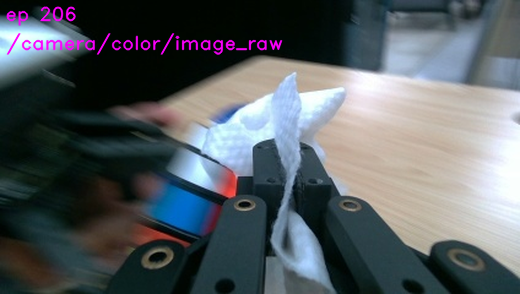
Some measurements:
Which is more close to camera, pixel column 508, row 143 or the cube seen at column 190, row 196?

the cube seen at column 190, row 196

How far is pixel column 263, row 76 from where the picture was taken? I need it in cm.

about 58.8 cm

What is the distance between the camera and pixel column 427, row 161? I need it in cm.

about 29.9 cm

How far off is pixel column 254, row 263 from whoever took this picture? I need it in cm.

about 5.0 cm

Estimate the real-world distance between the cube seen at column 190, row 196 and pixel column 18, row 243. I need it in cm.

about 7.2 cm

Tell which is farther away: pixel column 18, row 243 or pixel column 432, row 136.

pixel column 432, row 136

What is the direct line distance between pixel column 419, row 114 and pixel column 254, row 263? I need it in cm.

about 40.5 cm

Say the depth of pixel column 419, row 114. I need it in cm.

about 37.7 cm

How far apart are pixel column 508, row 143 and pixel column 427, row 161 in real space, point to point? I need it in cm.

about 9.8 cm

